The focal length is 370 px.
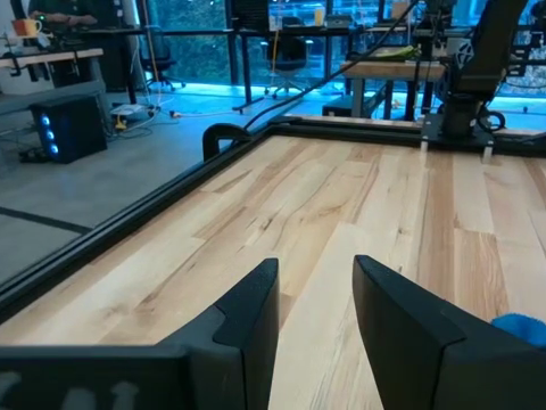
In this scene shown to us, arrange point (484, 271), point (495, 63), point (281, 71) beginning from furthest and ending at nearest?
point (281, 71), point (495, 63), point (484, 271)

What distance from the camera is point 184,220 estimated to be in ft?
1.563

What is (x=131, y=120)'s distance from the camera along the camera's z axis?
12.857ft

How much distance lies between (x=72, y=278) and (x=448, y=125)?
25.34 inches

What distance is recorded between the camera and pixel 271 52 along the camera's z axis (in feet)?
14.591

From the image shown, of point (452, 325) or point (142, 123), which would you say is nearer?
point (452, 325)

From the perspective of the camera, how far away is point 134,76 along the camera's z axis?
176.02 inches

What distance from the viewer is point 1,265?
177.9cm

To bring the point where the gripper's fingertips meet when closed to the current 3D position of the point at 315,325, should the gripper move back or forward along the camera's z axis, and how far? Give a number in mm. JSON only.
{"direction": "forward", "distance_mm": 195}

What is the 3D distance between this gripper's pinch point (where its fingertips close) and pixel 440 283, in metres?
0.283

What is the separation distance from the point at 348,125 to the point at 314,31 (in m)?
2.980

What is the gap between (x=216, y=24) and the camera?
456.4 cm

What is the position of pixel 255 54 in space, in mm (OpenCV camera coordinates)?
(-216, -1859, 4556)

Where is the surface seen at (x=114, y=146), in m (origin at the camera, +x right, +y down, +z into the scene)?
(-1.444, -0.533, 3.377)

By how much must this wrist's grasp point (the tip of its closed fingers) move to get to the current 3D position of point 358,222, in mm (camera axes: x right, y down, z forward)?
(94, 2, 344)

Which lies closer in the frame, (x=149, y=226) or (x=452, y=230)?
(x=452, y=230)

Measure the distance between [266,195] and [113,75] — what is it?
391.9 cm

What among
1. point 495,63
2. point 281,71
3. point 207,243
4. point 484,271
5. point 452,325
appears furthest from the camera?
point 281,71

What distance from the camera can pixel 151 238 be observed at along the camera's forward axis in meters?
0.439

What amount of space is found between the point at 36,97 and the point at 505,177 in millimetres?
3274

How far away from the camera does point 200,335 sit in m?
0.061

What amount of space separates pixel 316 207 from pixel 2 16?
3727mm

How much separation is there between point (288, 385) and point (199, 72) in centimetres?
512.2

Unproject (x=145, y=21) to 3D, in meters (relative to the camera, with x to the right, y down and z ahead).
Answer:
(-1.283, -1.843, 3.712)

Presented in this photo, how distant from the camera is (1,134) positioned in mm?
2939

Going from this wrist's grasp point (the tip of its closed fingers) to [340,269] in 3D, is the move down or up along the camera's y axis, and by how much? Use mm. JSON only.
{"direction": "down", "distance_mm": 45}

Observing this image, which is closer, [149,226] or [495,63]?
[149,226]
